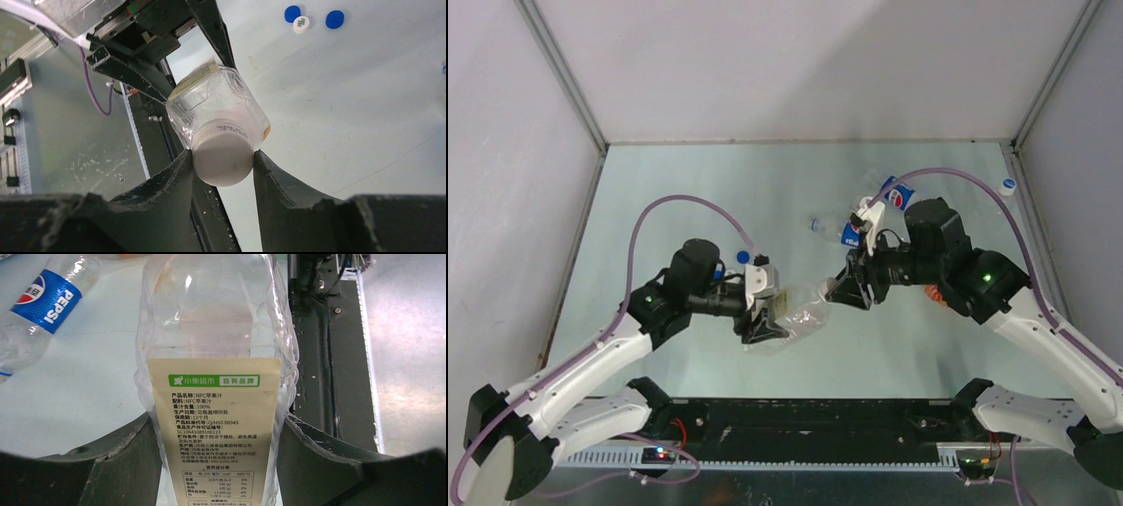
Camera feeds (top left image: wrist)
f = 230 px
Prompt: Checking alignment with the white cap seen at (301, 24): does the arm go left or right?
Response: Right

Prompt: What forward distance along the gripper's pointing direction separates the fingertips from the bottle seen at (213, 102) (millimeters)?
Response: 47 millimeters

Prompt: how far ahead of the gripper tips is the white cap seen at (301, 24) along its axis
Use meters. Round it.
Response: 0.33 meters

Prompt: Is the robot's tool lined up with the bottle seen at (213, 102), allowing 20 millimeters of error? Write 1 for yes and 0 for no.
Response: 1

